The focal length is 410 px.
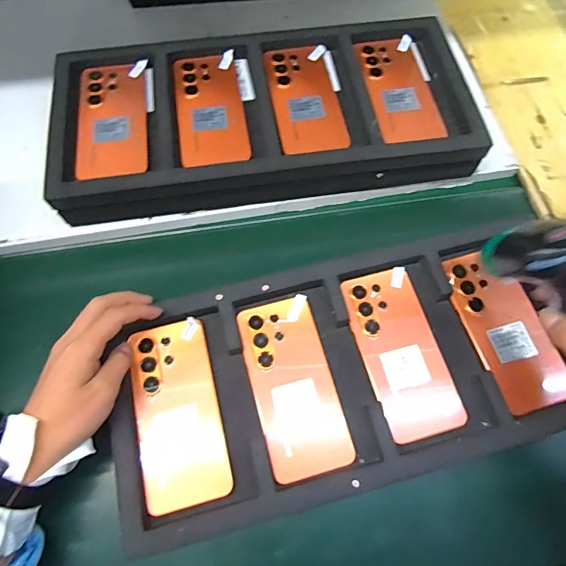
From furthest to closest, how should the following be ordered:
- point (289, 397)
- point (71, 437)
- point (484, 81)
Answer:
point (484, 81)
point (289, 397)
point (71, 437)

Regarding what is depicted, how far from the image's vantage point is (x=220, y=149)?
1.517ft

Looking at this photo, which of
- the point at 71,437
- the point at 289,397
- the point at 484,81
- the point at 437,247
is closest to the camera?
the point at 71,437

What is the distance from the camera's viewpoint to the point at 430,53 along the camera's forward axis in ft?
1.715

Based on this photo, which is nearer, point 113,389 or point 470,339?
point 113,389

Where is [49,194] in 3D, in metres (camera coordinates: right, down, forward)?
(-0.242, -0.091, 0.424)

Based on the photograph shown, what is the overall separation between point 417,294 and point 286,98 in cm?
27.8

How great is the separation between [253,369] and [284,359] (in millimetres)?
33

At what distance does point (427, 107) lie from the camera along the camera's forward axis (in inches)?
19.19

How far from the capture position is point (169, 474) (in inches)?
15.03

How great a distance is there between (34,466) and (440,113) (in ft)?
1.784

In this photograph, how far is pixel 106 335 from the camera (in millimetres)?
367

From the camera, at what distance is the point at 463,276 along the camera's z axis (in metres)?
0.447

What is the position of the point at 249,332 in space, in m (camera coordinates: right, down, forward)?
(-0.035, 0.052, 0.427)

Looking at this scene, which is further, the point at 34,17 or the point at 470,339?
the point at 34,17

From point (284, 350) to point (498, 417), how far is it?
0.213 meters

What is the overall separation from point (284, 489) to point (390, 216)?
33.1 cm

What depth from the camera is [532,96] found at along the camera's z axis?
1.859 ft

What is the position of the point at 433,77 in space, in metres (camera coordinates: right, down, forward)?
(0.190, -0.260, 0.514)

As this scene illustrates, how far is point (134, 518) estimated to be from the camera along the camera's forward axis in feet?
1.167

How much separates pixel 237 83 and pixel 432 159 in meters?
0.254

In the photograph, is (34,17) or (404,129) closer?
(404,129)

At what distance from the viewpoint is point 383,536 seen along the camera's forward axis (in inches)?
14.65
